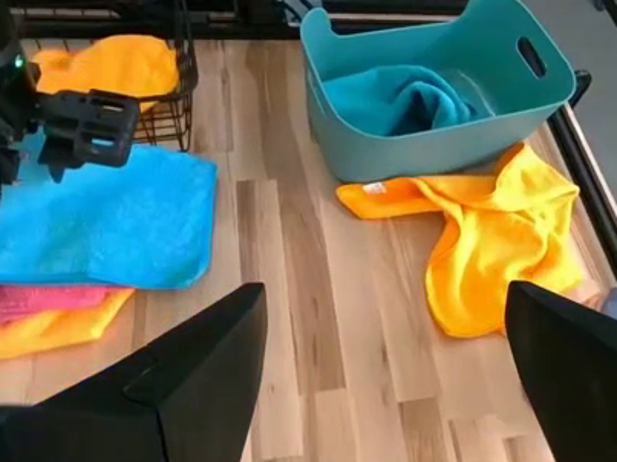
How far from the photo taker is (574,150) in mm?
603

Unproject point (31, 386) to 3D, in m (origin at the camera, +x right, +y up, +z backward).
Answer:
(-0.234, -0.132, -0.441)

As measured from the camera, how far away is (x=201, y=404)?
72 mm

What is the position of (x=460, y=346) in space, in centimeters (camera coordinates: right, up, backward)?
(15.0, -11.4, -48.6)

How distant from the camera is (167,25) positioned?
632mm

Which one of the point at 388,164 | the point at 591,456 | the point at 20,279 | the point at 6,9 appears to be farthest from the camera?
the point at 388,164

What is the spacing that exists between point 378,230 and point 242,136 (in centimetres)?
19.3

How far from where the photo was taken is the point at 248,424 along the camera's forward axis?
9.5cm

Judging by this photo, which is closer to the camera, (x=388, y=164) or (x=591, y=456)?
(x=591, y=456)

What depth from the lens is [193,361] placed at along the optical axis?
0.071m

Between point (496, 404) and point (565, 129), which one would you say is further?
point (565, 129)

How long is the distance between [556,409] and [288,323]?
0.409m

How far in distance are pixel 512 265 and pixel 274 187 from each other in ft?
0.877

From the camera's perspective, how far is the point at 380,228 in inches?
21.35

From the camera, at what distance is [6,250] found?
428mm

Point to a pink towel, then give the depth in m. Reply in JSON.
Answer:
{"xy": [29, 297], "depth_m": 0.441}

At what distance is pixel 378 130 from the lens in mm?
569

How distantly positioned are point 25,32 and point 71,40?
0.164 ft

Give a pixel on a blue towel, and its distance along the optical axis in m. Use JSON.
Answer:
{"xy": [406, 103], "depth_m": 0.540}
